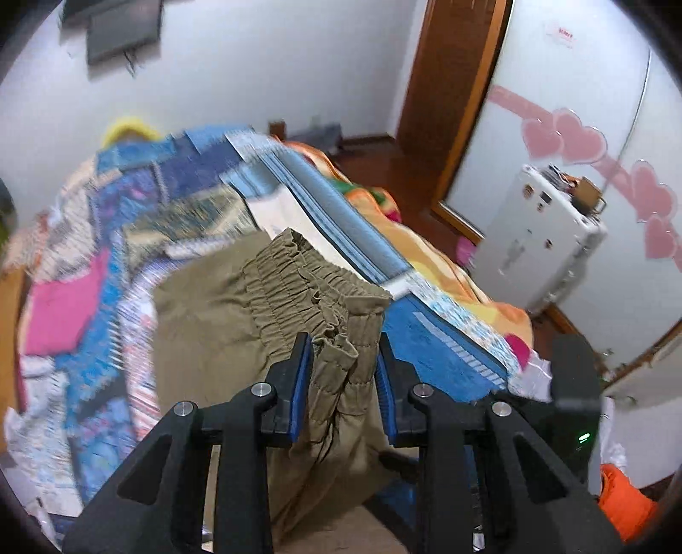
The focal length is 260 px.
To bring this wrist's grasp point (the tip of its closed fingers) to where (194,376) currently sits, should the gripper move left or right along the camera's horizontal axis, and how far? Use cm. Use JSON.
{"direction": "left", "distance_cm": 12.6}

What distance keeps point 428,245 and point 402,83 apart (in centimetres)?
213.0

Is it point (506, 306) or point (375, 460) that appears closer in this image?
point (375, 460)

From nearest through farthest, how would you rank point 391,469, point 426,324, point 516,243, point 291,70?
point 391,469 → point 426,324 → point 516,243 → point 291,70

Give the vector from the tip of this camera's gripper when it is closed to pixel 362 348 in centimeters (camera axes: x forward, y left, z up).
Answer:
(-1.9, -0.9, 0.2)

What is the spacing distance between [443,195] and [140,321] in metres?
1.469

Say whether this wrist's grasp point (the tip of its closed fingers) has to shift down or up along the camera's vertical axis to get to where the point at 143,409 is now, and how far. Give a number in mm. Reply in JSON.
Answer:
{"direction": "down", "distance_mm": 89}

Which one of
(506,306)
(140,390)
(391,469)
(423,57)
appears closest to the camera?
(391,469)

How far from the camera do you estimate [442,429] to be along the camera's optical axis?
6.0 centimetres

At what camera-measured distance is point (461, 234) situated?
1.368m

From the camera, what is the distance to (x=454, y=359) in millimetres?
290

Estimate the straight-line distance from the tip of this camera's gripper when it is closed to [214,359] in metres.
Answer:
0.136

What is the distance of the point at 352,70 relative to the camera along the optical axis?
58.78 inches

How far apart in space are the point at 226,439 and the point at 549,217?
0.945m

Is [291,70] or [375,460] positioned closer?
[375,460]

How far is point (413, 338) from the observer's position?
0.312 meters

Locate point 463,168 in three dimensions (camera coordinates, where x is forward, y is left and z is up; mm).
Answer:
(1211, -647, 565)

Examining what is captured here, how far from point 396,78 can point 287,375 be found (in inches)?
96.76

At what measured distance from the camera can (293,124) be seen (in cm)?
158.5

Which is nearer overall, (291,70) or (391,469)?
(391,469)

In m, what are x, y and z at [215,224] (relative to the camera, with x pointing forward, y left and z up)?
(0.390, 0.207, 0.081)

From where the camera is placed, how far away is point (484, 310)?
348mm

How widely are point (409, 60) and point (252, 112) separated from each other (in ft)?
4.615

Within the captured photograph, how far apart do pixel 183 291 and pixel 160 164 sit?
0.502 meters

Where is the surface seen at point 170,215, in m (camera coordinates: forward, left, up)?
(0.358, 0.283, 0.097)

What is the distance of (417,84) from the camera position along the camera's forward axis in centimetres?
170.0

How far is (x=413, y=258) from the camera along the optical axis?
42.7cm
